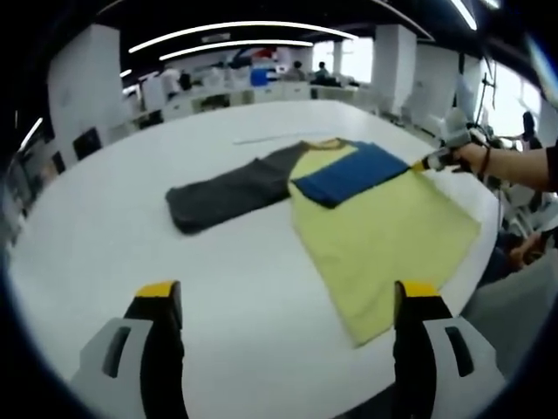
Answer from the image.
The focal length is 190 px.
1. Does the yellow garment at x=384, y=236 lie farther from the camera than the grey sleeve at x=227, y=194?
no
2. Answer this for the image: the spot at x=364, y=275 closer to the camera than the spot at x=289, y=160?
yes
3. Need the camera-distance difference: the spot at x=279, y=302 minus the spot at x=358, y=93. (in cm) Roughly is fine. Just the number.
-190
